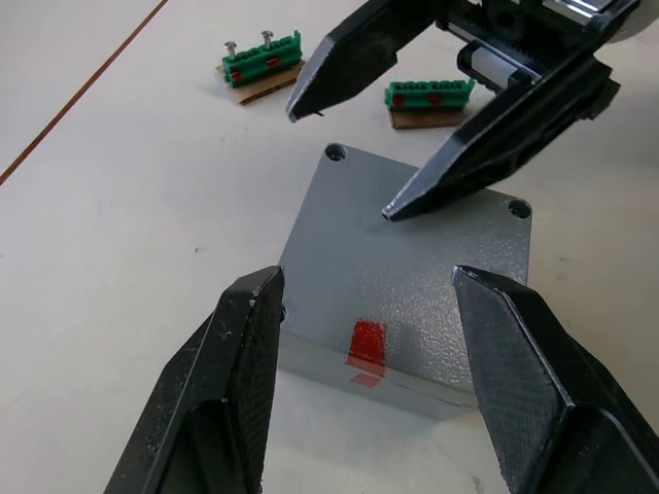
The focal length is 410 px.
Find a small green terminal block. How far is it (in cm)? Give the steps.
Location: (254, 64)
Opposite edges: (224, 75), (300, 46)
Apparent size = √((300 - 224)² + (75 - 46)²) = 81 px
Real size ≈ 4.7 cm
Distance from the camera = focal length · real size / apparent size = 410 · 4.7 / 81 = 23.8 cm
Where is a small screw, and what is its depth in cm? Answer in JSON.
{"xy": [230, 45], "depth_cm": 20.9}
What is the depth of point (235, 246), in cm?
18.4
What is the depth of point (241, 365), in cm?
6.3
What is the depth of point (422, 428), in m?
0.154
